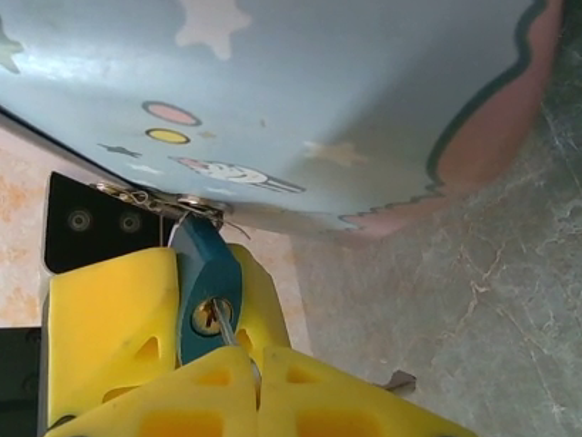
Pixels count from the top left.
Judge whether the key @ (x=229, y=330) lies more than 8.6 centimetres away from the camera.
yep
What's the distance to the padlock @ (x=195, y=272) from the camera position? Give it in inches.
approx. 4.3 inches
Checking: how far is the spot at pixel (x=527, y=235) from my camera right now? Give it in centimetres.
approx. 18.7 centimetres
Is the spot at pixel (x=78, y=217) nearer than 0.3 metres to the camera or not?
yep
